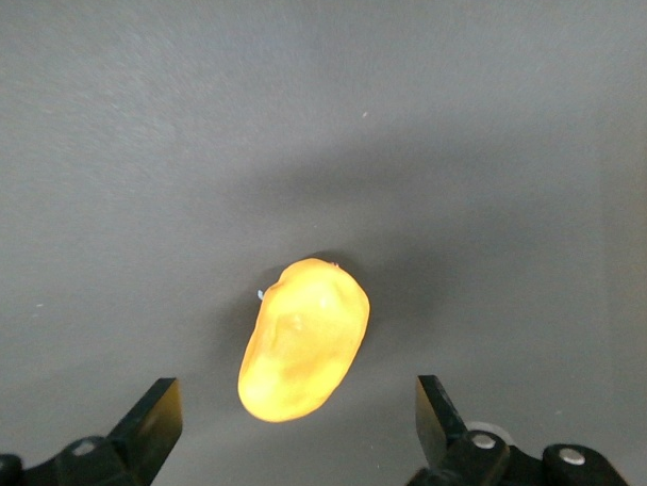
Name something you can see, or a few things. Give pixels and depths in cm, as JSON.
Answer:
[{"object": "potato", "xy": [303, 338], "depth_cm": 21.0}]

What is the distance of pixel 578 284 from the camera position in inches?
10.83

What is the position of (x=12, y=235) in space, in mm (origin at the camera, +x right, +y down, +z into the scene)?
(-171, -4, 225)

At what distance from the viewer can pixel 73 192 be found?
224mm

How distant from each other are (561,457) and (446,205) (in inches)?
6.77

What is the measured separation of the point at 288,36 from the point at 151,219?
12.4 centimetres

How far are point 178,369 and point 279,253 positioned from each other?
3.85 inches

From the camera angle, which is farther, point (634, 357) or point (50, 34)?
point (634, 357)

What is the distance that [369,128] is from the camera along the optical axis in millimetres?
235

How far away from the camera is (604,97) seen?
246 millimetres

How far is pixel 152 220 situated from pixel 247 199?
0.05m

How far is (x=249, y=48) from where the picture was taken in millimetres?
218

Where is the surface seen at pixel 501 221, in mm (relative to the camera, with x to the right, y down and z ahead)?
(112, -14, 257)

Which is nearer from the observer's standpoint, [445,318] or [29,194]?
[29,194]

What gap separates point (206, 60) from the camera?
0.710ft

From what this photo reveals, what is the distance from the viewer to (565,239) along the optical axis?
26.6 centimetres

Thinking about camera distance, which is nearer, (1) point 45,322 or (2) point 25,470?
(2) point 25,470

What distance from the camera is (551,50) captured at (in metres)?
0.24
